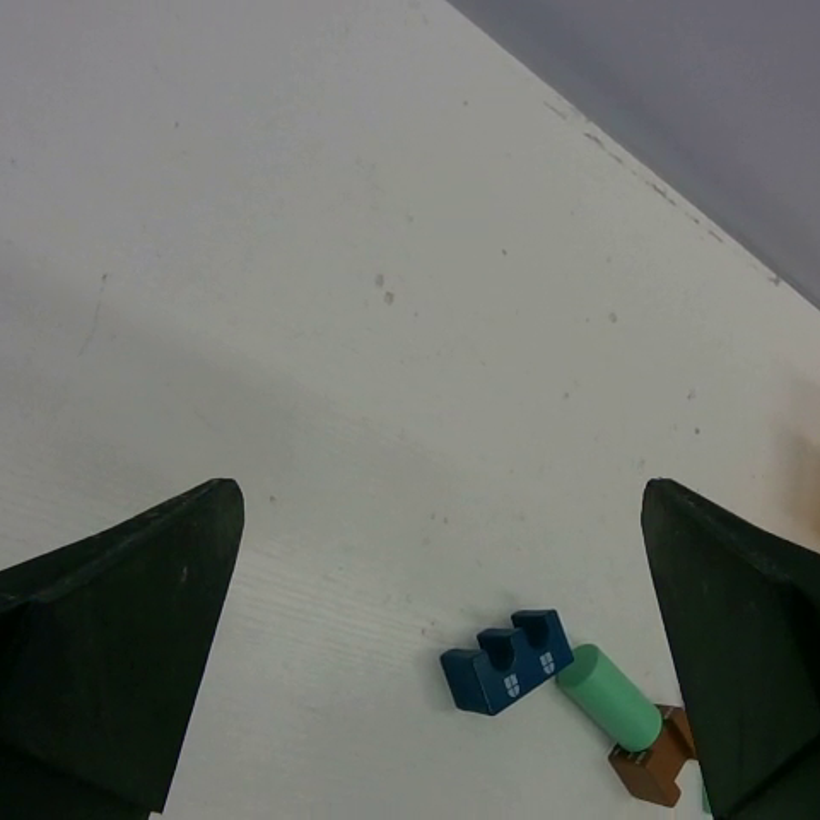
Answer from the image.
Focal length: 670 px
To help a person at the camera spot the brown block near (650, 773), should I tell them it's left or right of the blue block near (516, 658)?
right

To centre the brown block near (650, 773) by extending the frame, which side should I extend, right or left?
right

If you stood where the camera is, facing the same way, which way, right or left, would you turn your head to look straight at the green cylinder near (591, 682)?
right

